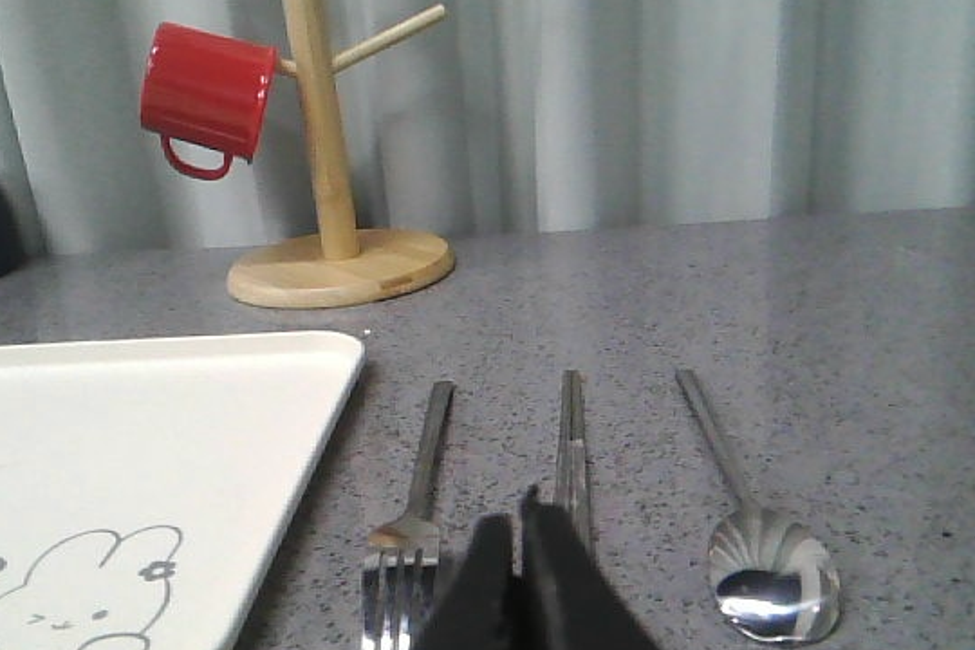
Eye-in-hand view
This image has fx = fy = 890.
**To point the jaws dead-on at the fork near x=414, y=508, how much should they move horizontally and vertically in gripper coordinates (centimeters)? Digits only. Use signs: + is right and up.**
[-3.8, -10.2]

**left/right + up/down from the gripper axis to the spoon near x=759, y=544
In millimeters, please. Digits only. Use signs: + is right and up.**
[75, -90]

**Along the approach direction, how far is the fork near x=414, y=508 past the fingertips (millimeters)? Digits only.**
181

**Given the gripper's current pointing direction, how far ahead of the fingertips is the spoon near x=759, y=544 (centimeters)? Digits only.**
14.2

